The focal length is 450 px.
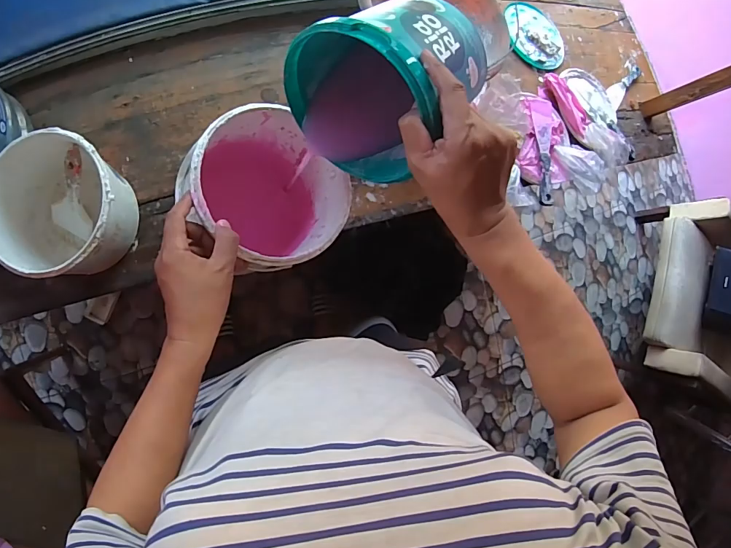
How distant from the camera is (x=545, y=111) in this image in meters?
0.796

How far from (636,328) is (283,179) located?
6.112 feet

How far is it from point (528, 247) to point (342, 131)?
0.226 metres

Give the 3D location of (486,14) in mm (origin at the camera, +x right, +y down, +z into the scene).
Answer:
(227, -421, 639)

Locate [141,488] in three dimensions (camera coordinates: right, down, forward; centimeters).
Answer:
(-19.3, 19.9, 33.6)

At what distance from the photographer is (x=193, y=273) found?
1.254ft

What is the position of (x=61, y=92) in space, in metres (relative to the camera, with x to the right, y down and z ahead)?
(-0.478, -0.309, 0.564)

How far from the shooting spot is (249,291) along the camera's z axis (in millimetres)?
1339

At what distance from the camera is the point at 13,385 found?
29.79 inches

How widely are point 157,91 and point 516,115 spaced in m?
0.581

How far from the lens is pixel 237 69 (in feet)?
2.136

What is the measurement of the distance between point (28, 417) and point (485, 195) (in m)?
0.939

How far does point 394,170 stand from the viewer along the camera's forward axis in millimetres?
449

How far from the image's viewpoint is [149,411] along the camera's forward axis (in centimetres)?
36.6

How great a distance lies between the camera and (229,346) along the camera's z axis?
1.293m

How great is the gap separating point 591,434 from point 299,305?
3.487 feet

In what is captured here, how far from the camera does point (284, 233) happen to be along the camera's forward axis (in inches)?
25.33

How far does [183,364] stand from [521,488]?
0.987ft
